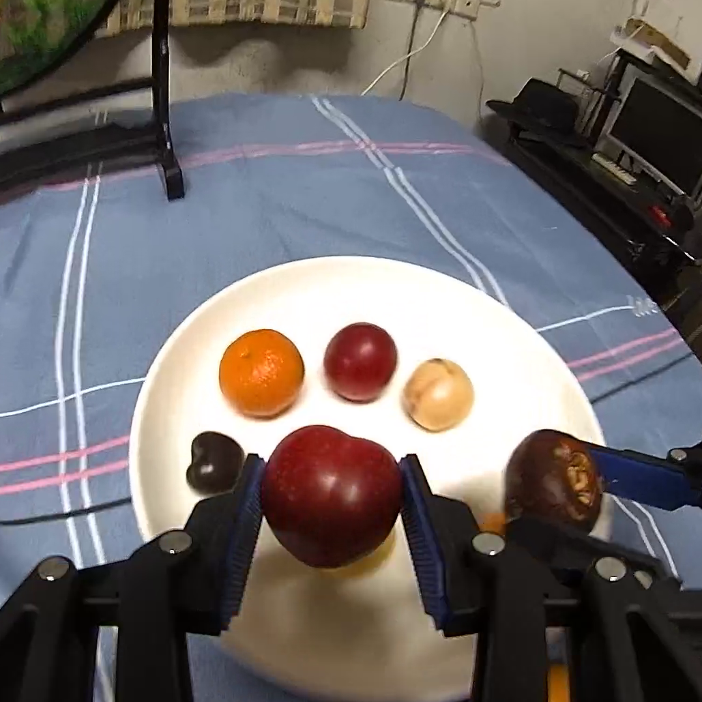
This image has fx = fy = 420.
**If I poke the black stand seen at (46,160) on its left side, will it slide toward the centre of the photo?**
yes

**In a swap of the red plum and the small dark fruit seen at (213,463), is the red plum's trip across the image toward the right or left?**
left

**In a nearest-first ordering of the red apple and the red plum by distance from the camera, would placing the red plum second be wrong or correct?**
correct

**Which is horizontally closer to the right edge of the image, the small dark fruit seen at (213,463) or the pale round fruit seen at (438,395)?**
the pale round fruit

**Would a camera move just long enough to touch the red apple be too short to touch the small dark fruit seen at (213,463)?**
yes

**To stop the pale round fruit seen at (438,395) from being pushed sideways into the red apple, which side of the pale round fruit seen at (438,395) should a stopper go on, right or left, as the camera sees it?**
left

